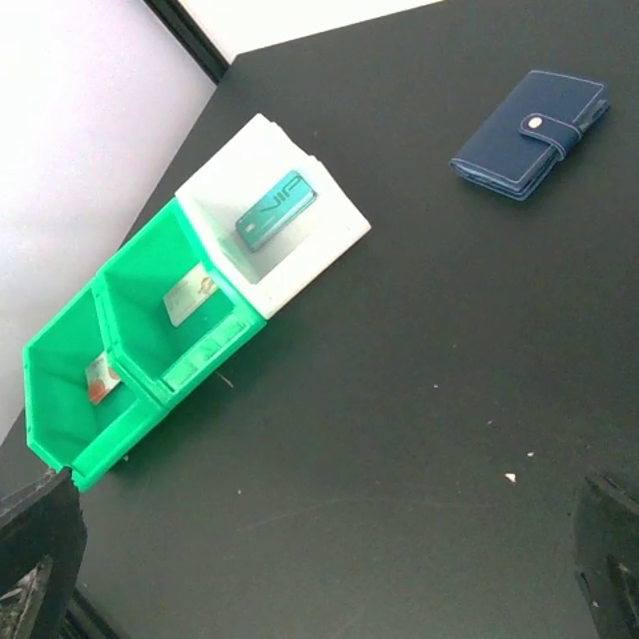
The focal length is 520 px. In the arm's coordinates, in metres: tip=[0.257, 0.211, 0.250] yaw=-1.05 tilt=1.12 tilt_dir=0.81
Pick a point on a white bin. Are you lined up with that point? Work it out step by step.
White bin: at (337, 225)
Spot straight below the gripper: (564, 608)
Gap right in the picture ≈ -0.102 m
Gap up in the picture ≈ 0.282 m
Picture right, in the arm's axes = (cos(yaw), sin(yaw)) = (cos(-1.05), sin(-1.05)) = (0.498, -0.867)
Picture up, in the arm's axes = (-sin(yaw), cos(yaw)) = (0.867, 0.498)
Move = gap right * picture right + gap up * picture up = -0.102 * (0.498, -0.867) + 0.282 * (0.867, 0.498) = (0.194, 0.229) m
Target = tip + move = (0.257, 0.211) + (0.194, 0.229) = (0.451, 0.440) m
Length of the move = sqrt(0.194^2 + 0.229^2) = 0.300 m
Lined up (within 0.02 m)? 0.300 >= 0.02, so no
